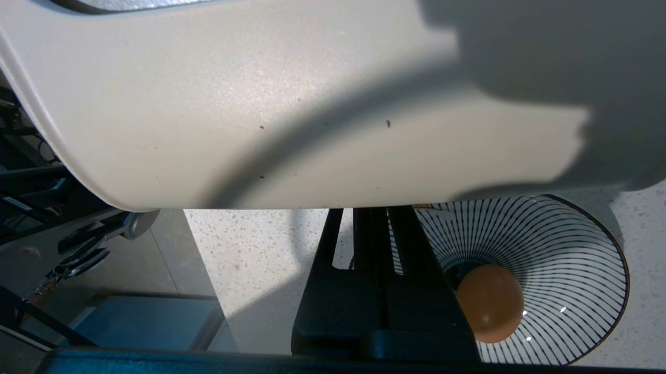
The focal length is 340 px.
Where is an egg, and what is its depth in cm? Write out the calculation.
Pixel: (489, 304)
Opposite edges: (477, 268), (509, 336)
Size in pixels = sqrt((509 - 477)**2 + (336 - 268)**2) = 75 px
True size ~ 4.4 cm
Depth = focal length * true size / size in pixels = 340 * 4.4 / 75 = 19.9 cm
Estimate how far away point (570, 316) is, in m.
0.225
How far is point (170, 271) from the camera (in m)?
1.683
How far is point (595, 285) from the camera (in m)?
0.209
